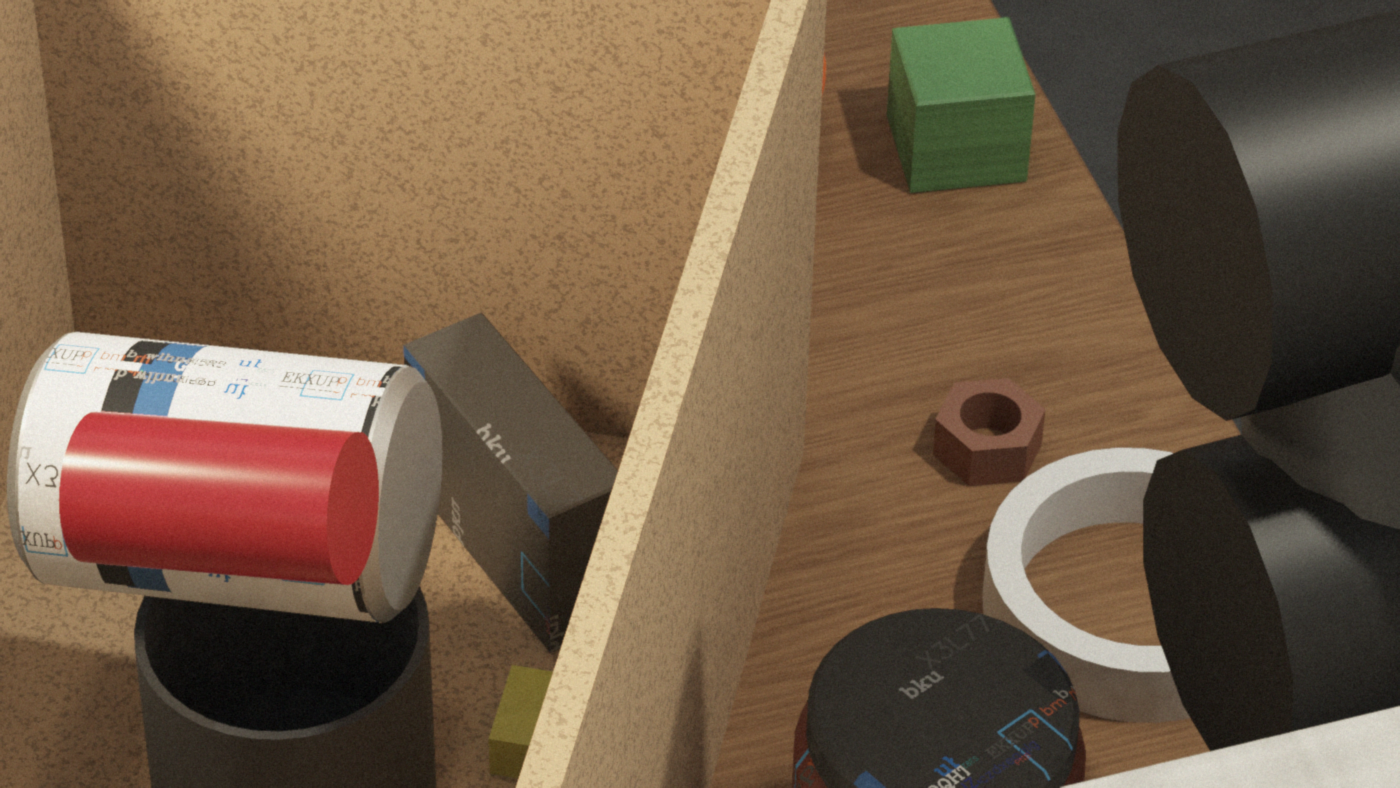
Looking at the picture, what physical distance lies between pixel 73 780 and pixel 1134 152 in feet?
1.327

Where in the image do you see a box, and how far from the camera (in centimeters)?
(514,472), 126.4 centimeters

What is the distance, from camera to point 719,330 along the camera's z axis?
1.117 meters

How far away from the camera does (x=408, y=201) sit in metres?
1.311

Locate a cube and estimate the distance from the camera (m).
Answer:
[960, 104], 1.431 m

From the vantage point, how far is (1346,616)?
1.042 meters

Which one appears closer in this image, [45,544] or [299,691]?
[45,544]

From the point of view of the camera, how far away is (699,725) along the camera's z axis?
121.3cm

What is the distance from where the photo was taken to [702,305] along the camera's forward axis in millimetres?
1095

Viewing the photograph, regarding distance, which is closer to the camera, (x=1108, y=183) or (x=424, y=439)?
(x=424, y=439)

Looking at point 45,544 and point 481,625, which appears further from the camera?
point 481,625

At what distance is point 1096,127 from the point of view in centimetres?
268.9

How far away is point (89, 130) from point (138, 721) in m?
0.193

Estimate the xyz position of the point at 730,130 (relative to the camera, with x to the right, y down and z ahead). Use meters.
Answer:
(0.009, -0.074, 1.146)

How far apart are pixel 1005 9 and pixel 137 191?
4.936 ft

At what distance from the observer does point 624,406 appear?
1354 millimetres

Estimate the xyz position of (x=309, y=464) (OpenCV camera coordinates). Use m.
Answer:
(-0.105, 0.019, 1.101)

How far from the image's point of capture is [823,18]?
1230 mm

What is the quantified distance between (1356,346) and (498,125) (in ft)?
1.168
